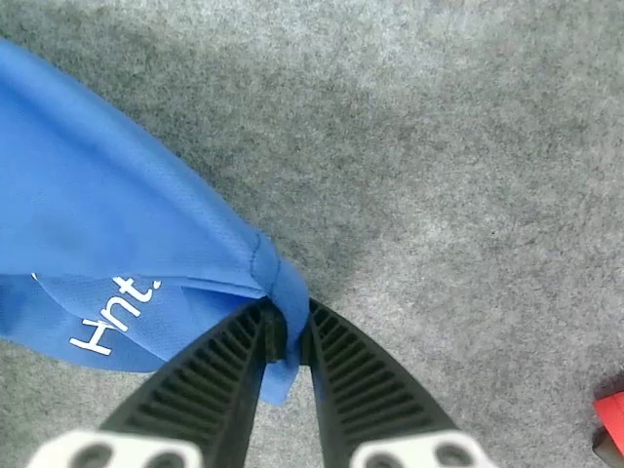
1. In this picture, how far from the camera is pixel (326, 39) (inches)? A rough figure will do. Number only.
8
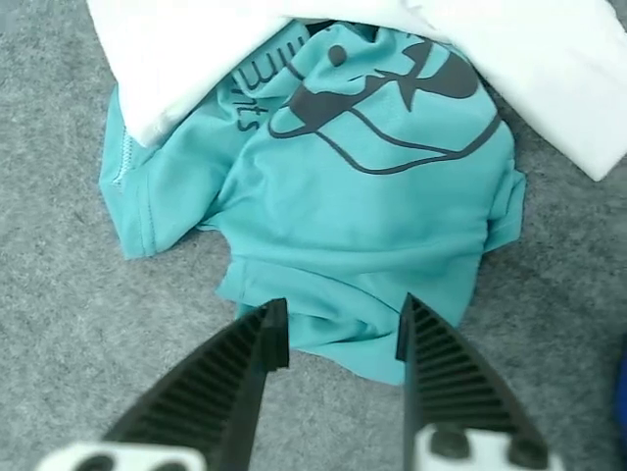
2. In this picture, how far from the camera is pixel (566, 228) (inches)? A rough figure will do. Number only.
10
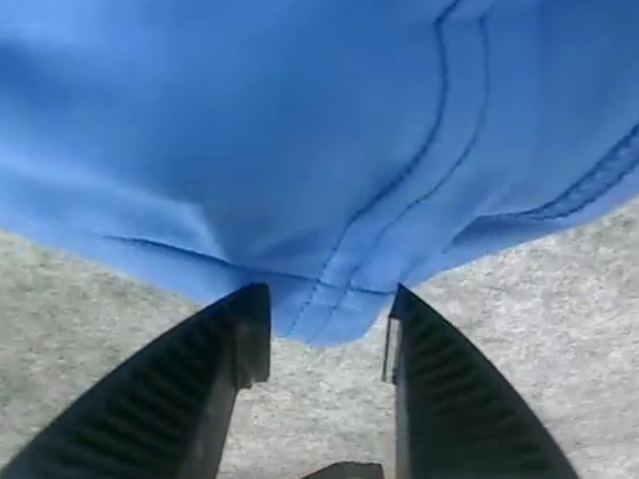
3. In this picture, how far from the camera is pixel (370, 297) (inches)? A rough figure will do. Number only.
6
